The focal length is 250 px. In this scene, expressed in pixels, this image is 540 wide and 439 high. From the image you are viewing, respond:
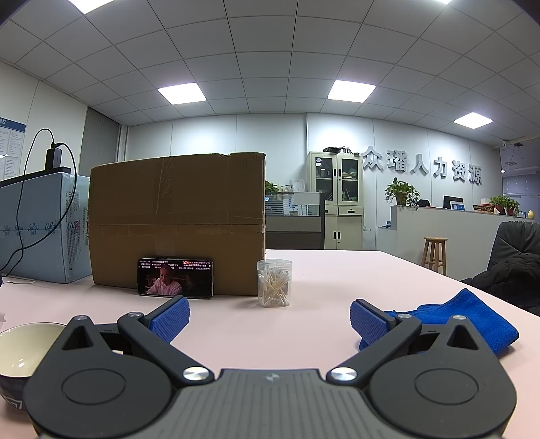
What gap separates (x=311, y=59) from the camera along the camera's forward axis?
2.313 m

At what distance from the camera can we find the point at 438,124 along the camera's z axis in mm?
3589

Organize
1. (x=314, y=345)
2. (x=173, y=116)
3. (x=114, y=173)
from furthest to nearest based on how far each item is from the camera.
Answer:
1. (x=173, y=116)
2. (x=114, y=173)
3. (x=314, y=345)

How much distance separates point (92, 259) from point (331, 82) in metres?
3.399

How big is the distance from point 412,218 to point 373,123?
91.40 inches

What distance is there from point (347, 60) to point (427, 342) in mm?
3145

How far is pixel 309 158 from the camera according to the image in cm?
377.5

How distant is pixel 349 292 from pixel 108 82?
366.8 centimetres

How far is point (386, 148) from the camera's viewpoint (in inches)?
156.75

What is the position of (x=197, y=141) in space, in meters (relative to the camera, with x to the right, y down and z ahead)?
(-1.287, -1.730, 4.062)

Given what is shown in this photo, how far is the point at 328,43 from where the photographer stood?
77.48 inches

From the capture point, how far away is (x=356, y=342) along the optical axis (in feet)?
0.982

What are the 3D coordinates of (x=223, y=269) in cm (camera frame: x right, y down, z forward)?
(-9.5, 5.8, 49.5)

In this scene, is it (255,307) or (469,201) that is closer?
(255,307)

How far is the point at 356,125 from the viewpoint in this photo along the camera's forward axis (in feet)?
13.018

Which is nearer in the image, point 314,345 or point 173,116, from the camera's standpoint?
point 314,345

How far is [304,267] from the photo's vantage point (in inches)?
30.48

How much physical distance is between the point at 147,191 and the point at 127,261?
0.163m

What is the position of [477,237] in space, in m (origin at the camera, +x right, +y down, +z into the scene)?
(2.648, -0.031, 2.426)

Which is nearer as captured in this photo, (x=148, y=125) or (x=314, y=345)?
(x=314, y=345)

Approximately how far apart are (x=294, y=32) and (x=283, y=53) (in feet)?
1.364

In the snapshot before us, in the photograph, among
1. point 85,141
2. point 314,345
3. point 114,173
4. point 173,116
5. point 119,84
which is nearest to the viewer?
point 314,345

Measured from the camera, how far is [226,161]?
0.479 meters
